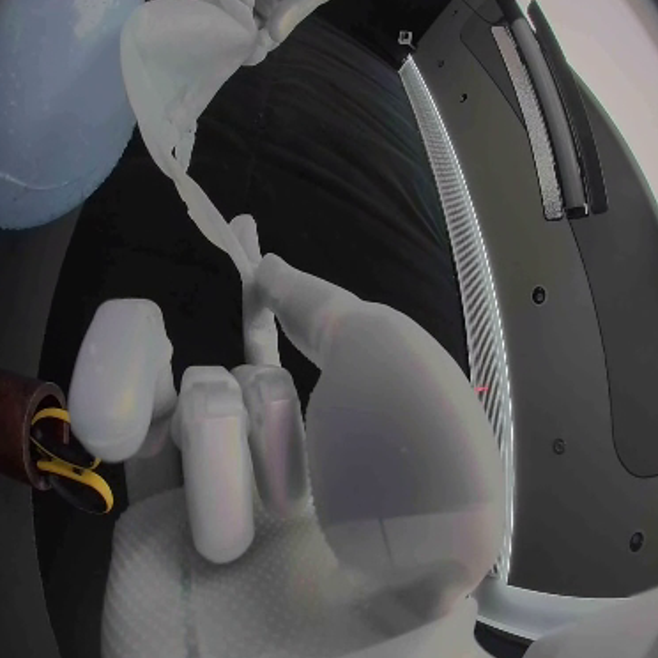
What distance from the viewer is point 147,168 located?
0.586 m

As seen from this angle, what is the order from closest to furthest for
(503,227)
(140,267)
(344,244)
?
(140,267), (344,244), (503,227)

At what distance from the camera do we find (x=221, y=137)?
719 mm

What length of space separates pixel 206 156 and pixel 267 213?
284 millimetres

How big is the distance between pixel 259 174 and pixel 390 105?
1472 mm

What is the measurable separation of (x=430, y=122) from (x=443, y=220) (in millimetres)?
887

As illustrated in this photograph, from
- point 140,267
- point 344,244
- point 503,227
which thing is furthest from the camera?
point 503,227

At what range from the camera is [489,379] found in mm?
1158

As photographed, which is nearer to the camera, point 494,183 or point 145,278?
point 145,278

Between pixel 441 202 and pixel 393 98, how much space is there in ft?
2.936

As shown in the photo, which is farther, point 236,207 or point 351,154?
point 351,154

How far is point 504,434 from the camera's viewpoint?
40.68 inches

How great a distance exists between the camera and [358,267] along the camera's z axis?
0.914 metres

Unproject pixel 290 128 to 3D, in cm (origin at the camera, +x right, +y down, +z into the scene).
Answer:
(-15.2, -70.9, 90.2)

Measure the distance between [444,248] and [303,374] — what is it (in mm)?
1167

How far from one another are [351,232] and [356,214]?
9.4 cm

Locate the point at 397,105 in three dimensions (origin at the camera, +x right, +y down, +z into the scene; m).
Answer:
(0.601, -1.511, 1.656)

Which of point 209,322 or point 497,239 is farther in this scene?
point 497,239

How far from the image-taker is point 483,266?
1.311 m

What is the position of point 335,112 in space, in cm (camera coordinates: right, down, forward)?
(5.2, -95.4, 111.4)

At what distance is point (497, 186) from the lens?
4.177 feet

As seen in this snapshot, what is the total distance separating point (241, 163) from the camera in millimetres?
740

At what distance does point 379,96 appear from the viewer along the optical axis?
1.518 meters
